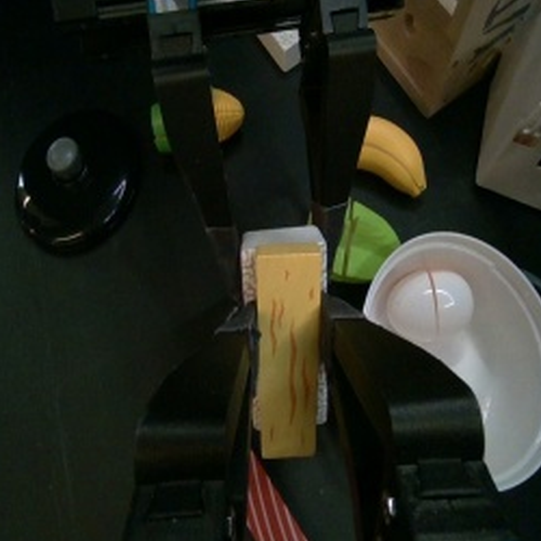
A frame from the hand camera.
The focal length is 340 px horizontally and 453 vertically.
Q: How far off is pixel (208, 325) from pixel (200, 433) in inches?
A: roughly 7.6 in
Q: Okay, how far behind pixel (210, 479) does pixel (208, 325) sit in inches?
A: roughly 7.5 in
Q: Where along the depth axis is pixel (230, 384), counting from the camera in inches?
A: roughly 3.4 in
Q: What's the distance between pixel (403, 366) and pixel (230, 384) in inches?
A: roughly 1.7 in
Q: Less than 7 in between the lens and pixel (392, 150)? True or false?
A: false
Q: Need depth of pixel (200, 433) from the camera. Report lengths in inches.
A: roughly 2.9 in
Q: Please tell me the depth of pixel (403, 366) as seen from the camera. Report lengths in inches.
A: roughly 3.4 in
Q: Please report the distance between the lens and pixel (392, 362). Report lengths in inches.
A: roughly 3.5 in
